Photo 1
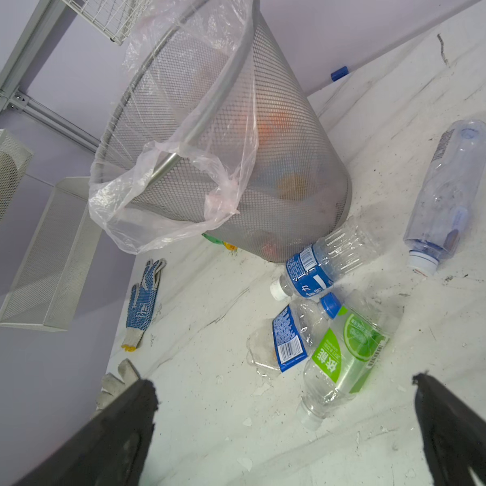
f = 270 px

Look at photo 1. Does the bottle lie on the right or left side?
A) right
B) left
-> A
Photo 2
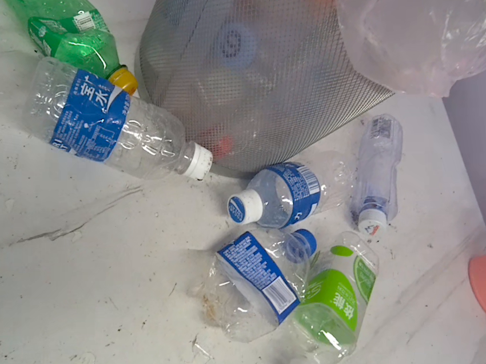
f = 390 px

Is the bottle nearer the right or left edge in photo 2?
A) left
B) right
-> A
